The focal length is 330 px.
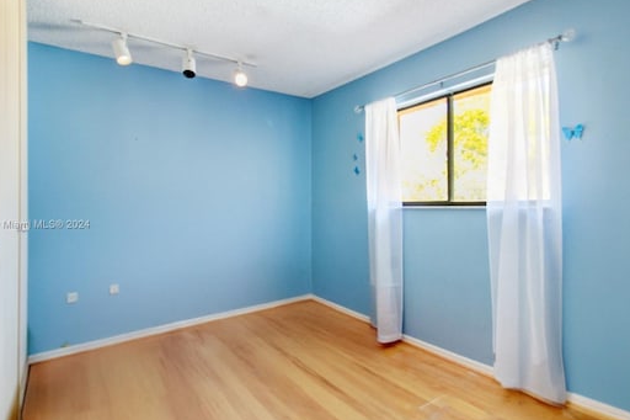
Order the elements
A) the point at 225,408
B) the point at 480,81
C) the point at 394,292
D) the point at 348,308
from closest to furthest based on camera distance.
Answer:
1. the point at 225,408
2. the point at 480,81
3. the point at 394,292
4. the point at 348,308

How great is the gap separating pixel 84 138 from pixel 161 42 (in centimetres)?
104

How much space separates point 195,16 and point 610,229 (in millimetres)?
2955

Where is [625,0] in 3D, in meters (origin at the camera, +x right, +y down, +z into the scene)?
(1.67, -1.12, 1.80)

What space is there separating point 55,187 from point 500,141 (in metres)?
3.41

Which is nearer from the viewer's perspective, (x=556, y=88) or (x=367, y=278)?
(x=556, y=88)

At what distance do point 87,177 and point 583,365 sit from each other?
387cm

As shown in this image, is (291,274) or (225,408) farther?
(291,274)

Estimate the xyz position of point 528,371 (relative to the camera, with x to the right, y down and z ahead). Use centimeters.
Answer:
(136, 103, 203)

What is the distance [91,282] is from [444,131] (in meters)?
3.27

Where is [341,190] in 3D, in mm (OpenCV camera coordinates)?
(308, -212, 3791)

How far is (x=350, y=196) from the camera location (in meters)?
3.67

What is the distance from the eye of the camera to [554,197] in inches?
77.8

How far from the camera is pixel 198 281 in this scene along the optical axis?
11.4 ft

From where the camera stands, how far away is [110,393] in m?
2.18

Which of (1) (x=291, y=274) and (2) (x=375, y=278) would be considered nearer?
(2) (x=375, y=278)

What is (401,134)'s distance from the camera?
3.19 m

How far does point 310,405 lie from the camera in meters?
1.98

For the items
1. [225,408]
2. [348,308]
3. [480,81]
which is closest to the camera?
[225,408]

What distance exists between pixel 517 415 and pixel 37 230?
3.63 m

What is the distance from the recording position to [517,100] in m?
2.14

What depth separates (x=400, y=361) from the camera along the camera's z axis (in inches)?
100

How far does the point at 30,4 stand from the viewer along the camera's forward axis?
228 centimetres
